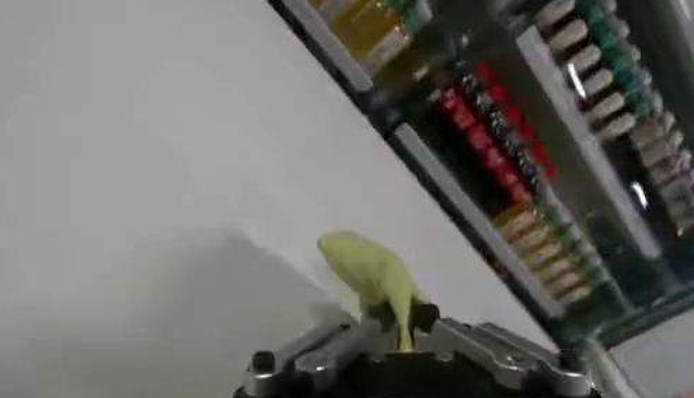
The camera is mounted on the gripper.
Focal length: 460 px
1. Do you think point (181, 80) or point (96, 153) is closer to the camera?
[a] point (96, 153) [b] point (181, 80)
[a] point (96, 153)
2. what depth is point (675, 268) at
[a] 4.278 m [b] 1.335 m [c] 7.657 m [d] 2.390 m
[b] 1.335 m
3. Verify: point (311, 175) has smaller depth from the camera than point (82, 60).
[a] No [b] Yes
[a] No
4. Quick one: depth of point (457, 212)?
[a] 6.976 m [b] 1.485 m [c] 3.218 m
[b] 1.485 m
